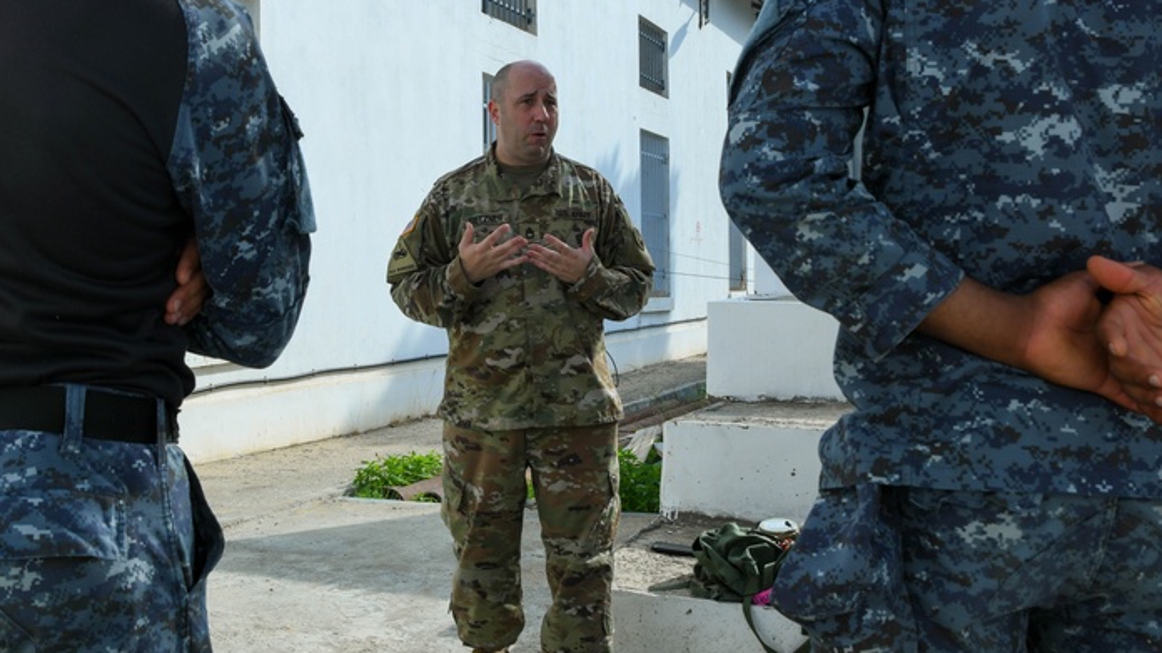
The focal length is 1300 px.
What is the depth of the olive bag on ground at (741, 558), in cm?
418.0
